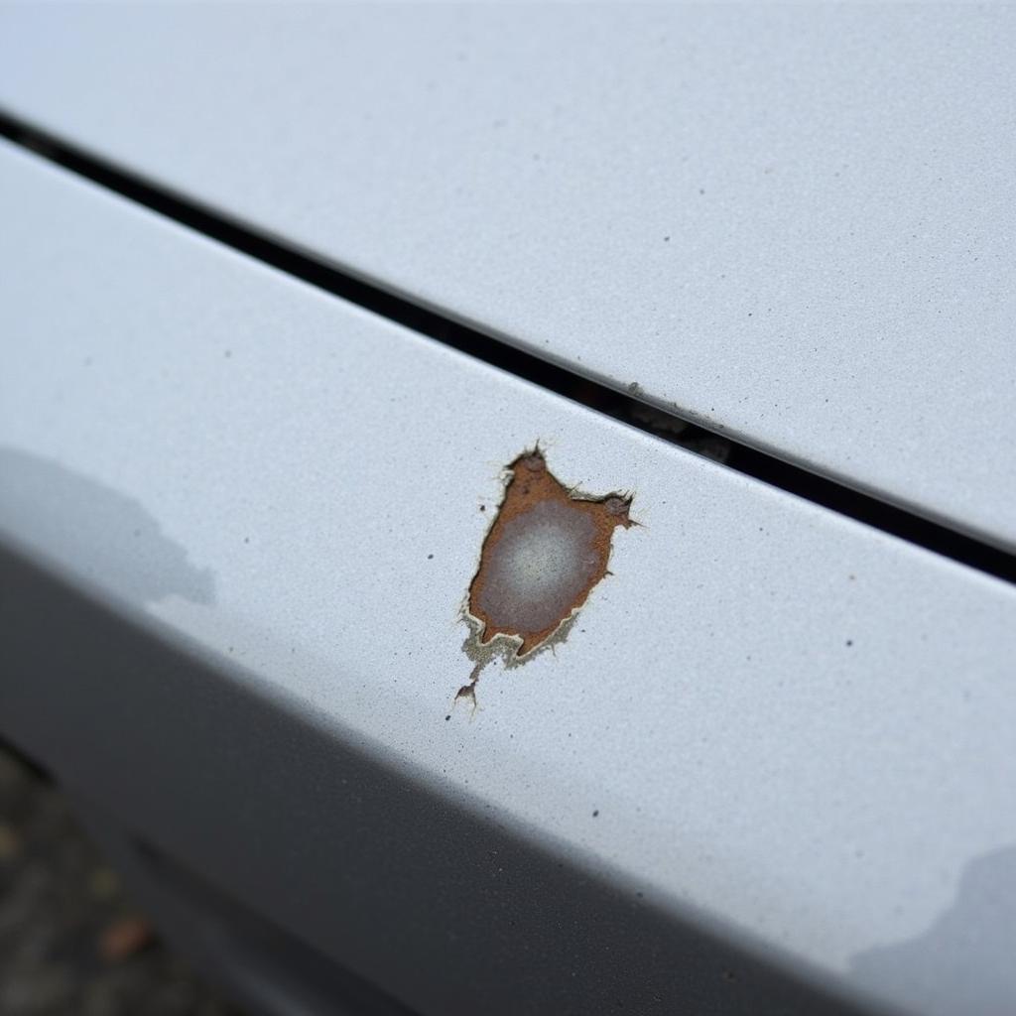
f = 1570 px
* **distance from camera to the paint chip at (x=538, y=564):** 197 mm
